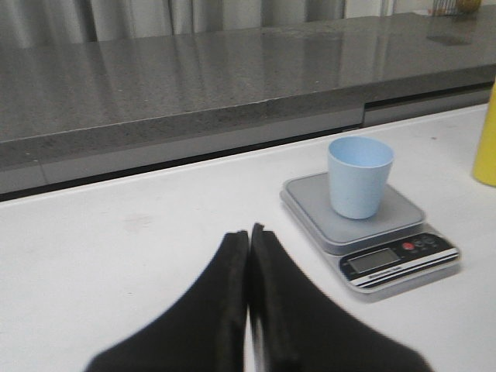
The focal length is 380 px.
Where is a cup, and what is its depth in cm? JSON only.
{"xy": [358, 177], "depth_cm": 42.9}
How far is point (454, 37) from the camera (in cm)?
101.9
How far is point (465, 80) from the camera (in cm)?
79.5
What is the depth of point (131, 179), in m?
0.627
